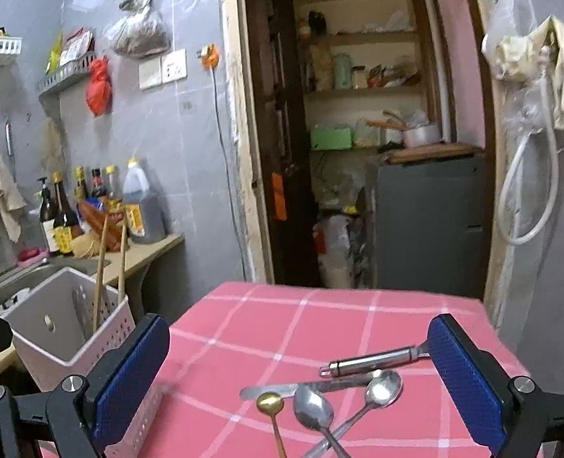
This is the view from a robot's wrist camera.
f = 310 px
### Tell me if the peeler at pixel (375,361) is nearer to the camera than 10 cm.
no

### What depth does the camera see the gold spoon at pixel (280,440) at?
approx. 24.6 cm

### Please report the distance between the lens and the knife at pixel (346,384).
approx. 30.7 cm

### Let me know the depth of the point at (501,127).
approx. 62.8 cm

### Estimate depth: the point at (124,36).
approx. 68.9 cm

### Which has the larger distance to the camera, the point at (309,150) or the point at (50,150)?
the point at (309,150)

